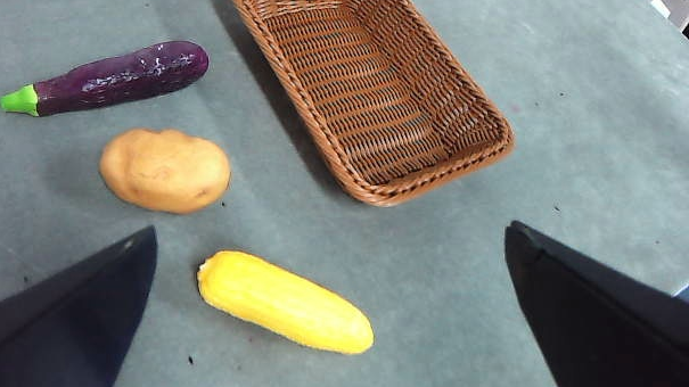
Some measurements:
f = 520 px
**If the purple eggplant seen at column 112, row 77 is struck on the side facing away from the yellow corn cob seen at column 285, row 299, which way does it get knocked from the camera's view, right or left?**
right

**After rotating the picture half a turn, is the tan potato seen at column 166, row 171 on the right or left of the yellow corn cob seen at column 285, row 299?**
right

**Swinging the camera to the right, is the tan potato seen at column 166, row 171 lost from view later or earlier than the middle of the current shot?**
earlier

